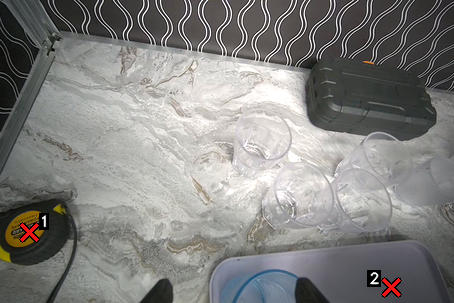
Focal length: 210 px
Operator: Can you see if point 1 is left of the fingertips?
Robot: yes
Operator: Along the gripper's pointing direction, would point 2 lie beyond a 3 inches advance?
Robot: yes
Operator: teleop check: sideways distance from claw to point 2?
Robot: 9.8 inches to the right
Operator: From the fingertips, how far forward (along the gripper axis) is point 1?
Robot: 5.0 inches
